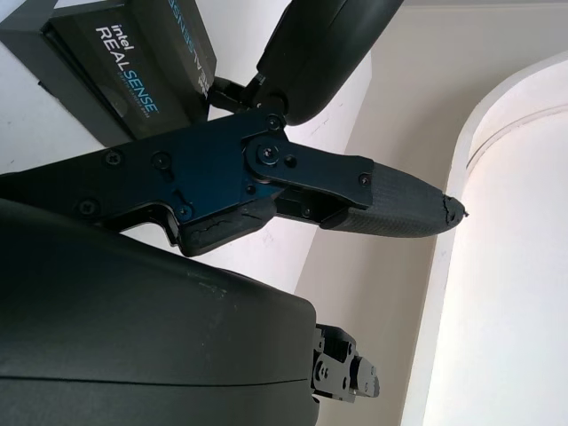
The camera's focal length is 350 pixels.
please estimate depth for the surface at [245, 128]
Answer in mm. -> Approximately 89 millimeters.
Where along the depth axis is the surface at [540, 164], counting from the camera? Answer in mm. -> Approximately 668 millimeters.
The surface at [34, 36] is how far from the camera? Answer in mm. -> Approximately 169 millimeters.
